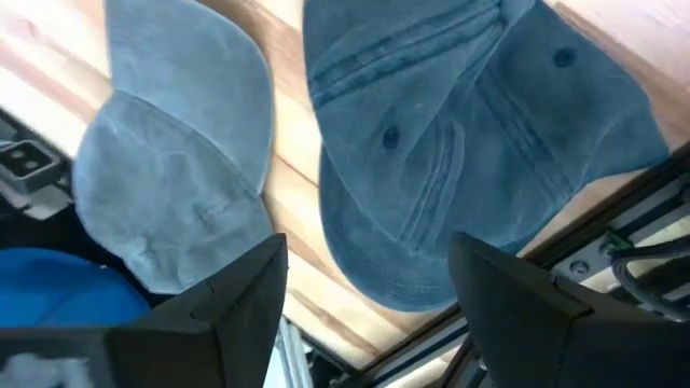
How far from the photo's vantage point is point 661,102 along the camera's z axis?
0.568 ft

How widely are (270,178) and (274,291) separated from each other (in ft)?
0.704

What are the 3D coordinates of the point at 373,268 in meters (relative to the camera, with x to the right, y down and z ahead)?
(0.023, 0.057, 0.259)

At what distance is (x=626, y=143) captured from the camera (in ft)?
0.583

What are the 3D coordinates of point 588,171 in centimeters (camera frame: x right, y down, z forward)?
(13.1, -1.0, 18.6)

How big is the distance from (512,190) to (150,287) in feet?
1.006

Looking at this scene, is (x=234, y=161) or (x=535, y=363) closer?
(x=535, y=363)

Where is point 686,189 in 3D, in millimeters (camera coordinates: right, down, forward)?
(173, -1, 175)

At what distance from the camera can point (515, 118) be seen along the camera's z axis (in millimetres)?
187

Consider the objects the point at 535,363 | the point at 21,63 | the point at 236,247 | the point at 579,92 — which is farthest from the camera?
the point at 21,63

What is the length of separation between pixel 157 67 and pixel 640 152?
28.4 cm

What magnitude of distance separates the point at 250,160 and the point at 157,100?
0.074 m

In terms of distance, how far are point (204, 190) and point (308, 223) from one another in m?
0.092

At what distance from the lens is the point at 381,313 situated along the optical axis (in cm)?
33.8

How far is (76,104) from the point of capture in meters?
0.341

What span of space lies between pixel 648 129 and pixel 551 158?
0.045 metres

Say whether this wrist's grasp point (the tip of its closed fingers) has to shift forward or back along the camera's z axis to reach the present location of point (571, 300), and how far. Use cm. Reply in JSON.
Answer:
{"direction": "back", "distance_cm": 4.4}

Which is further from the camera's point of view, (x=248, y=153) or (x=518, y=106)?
(x=248, y=153)

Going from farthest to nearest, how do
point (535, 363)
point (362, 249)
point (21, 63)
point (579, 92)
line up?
point (21, 63) > point (362, 249) > point (579, 92) > point (535, 363)

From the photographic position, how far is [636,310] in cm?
6.4

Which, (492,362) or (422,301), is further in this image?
(422,301)

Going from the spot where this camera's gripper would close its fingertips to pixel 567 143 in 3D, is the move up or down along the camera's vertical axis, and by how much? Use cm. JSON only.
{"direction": "up", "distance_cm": 4.3}

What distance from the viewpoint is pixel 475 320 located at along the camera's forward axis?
0.300ft

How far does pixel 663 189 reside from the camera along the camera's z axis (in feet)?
0.591

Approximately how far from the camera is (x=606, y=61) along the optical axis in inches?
6.58

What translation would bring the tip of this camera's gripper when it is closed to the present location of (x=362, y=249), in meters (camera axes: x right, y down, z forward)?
(0.004, 0.024, 0.145)

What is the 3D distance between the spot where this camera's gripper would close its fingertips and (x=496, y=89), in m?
0.127
